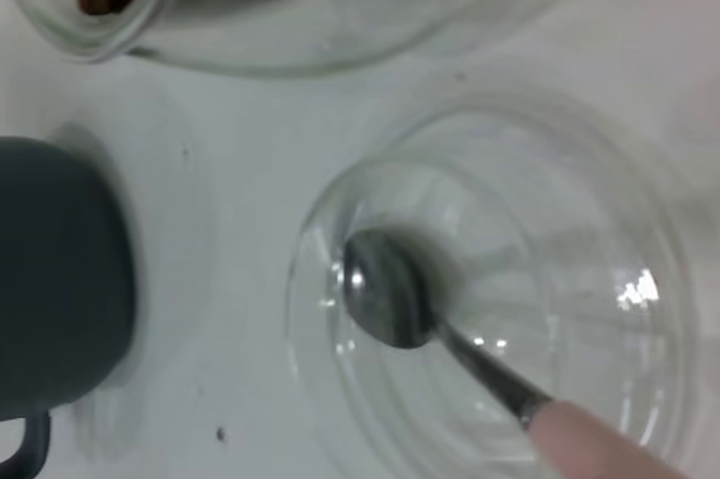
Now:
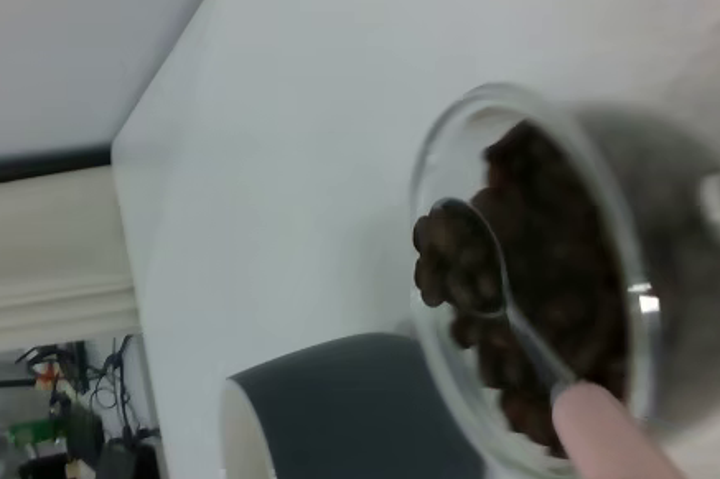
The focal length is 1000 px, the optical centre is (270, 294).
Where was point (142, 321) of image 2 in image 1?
out of view
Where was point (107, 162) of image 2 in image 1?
out of view
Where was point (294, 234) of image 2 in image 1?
out of view
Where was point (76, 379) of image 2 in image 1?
out of view
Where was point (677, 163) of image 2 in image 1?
out of view
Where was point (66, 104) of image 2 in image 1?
out of view
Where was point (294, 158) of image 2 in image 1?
out of view
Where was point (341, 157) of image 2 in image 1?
out of view
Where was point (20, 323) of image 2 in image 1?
out of view
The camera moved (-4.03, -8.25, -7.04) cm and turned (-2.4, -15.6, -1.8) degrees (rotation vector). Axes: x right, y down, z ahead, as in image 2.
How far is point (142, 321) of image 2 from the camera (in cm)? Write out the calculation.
Same point in image 1: out of view, so can't triangulate
Estimated depth ≈ 101.1 cm
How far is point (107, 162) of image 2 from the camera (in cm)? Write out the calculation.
Same point in image 1: out of view, so can't triangulate
Estimated depth ≈ 104.5 cm
